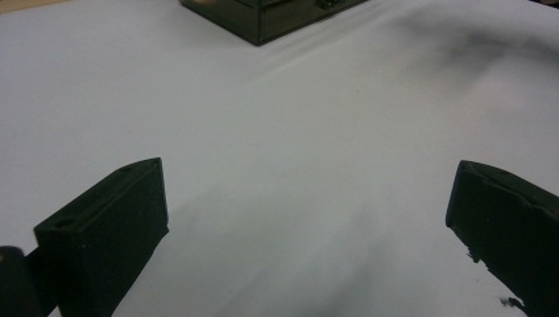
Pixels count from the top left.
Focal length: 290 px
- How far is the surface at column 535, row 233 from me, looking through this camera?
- The camera is 2.4 inches from the surface at column 535, row 233.
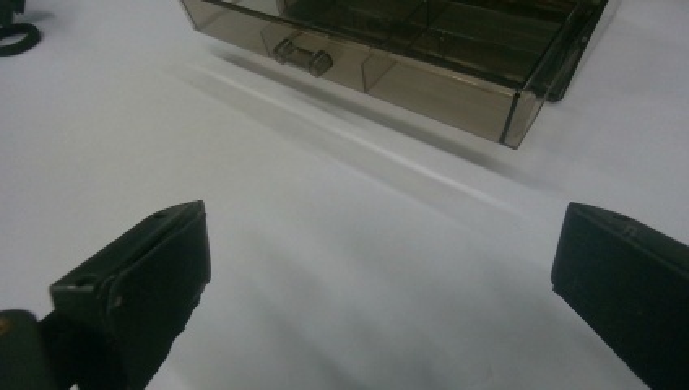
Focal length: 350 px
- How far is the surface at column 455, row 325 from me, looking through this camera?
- The camera is 5.2 inches from the surface at column 455, row 325.
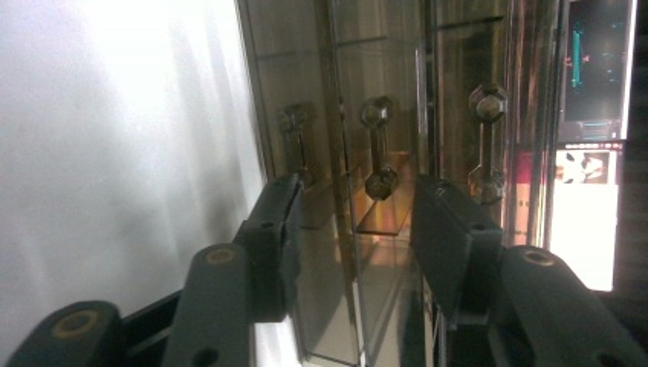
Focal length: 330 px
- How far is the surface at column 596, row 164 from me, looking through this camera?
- The camera is 60.1 inches from the surface at column 596, row 164.
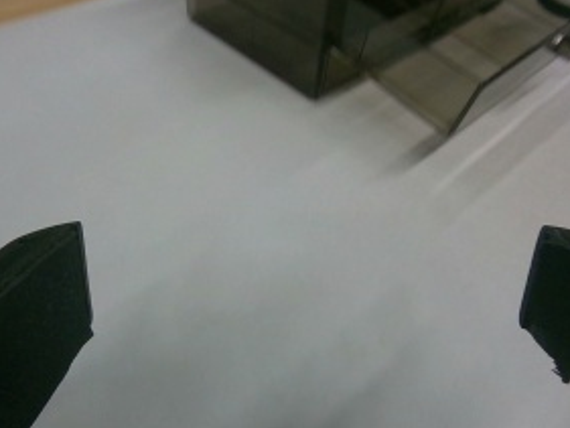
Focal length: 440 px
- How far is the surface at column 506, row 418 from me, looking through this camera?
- The camera is 6.2 inches from the surface at column 506, row 418.
